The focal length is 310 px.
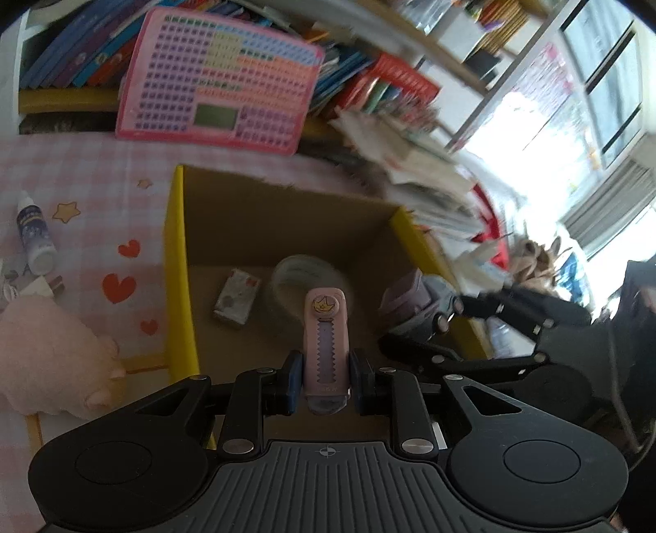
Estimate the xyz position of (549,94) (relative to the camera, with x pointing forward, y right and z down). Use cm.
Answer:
(97.6, 107.2, -91.6)

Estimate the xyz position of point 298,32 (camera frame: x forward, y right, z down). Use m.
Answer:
(0.436, -0.058, -0.476)

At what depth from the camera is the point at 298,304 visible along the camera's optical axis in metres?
0.331

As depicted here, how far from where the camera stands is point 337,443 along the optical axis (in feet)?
0.203

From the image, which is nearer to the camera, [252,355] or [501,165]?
[252,355]

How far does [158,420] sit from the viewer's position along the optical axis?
0.209 feet

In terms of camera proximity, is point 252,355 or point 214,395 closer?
point 214,395

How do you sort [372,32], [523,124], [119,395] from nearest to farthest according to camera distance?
[119,395] < [372,32] < [523,124]

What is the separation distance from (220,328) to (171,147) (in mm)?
314

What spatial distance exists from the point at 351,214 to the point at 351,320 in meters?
0.123

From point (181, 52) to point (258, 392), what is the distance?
49.2 centimetres

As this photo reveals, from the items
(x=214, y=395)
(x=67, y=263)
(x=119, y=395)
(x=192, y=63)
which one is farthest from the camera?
(x=192, y=63)

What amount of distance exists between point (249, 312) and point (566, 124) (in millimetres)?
1982

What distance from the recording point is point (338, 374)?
130 mm

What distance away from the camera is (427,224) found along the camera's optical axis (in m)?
0.574

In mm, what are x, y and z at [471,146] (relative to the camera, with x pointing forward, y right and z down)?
(1149, 629, -598)

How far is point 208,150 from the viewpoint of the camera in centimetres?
43.2

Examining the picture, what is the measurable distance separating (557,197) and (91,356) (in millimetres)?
2847

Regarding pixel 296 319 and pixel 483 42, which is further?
pixel 483 42

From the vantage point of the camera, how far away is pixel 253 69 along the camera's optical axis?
402 millimetres

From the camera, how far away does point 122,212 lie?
0.286 m

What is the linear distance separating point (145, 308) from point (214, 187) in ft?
0.416

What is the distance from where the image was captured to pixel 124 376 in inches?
6.45
